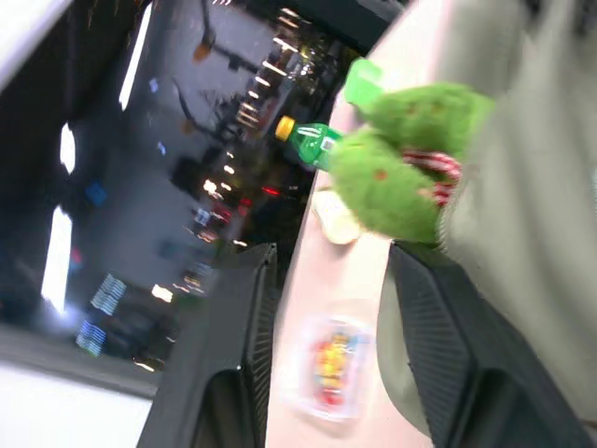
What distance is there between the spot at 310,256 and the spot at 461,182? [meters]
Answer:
0.548 m
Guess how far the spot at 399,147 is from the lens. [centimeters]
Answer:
11.4 cm
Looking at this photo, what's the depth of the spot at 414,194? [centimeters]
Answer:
9.6 cm
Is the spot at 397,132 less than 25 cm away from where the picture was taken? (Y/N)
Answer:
Y
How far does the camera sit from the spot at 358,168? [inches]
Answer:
3.9 in
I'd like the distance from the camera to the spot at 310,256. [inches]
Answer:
25.5 in
